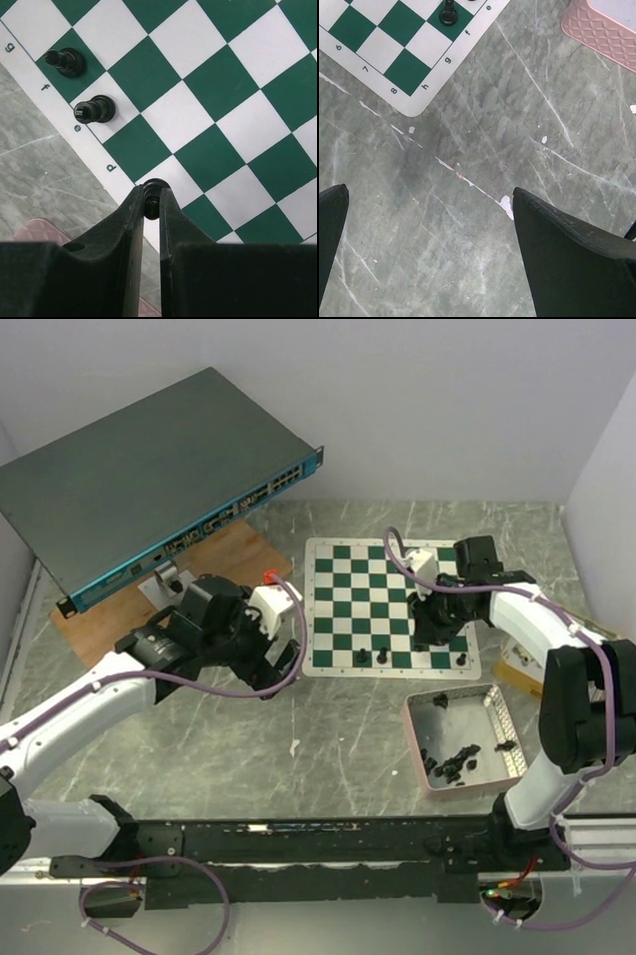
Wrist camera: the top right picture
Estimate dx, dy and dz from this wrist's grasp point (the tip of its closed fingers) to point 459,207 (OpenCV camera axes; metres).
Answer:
(0.005, 0.033, 0.155)

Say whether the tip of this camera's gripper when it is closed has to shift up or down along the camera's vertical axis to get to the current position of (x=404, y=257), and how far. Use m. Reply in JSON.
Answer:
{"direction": "down", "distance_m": 0.086}

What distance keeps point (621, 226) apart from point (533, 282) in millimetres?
251

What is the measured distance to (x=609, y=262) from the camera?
0.225 ft

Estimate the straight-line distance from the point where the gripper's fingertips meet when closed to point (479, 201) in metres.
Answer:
0.163

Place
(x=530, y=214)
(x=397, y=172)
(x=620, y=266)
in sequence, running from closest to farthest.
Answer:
(x=620, y=266)
(x=530, y=214)
(x=397, y=172)

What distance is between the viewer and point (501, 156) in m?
0.311

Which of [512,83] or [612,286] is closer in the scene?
[612,286]

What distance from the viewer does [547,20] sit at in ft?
1.059

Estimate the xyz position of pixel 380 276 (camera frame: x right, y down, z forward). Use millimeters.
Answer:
(-101, 124, 287)

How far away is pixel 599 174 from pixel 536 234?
0.783 feet

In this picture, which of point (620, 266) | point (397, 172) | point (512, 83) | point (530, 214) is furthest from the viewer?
point (512, 83)

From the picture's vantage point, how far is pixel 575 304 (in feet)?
0.277

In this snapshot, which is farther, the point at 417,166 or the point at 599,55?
the point at 599,55

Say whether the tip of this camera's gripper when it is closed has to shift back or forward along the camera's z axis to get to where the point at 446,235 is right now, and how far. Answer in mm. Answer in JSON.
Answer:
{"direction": "forward", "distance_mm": 152}

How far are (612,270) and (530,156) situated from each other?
25.2 centimetres

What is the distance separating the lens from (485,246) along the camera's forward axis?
306 mm

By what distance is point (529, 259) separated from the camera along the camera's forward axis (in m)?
0.125

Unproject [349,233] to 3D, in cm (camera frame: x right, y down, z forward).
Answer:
(-13.3, 7.9, 28.3)

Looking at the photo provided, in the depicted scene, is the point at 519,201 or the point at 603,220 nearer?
the point at 519,201

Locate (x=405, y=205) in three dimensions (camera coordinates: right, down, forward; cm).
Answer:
(-7.6, 5.0, 29.3)

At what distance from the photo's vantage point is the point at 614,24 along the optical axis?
282 mm

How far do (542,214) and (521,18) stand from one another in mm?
272

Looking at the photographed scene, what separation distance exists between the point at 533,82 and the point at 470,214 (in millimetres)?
158

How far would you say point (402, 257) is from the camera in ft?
0.956

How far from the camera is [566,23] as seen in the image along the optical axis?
1.030ft

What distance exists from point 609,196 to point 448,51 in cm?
23.5
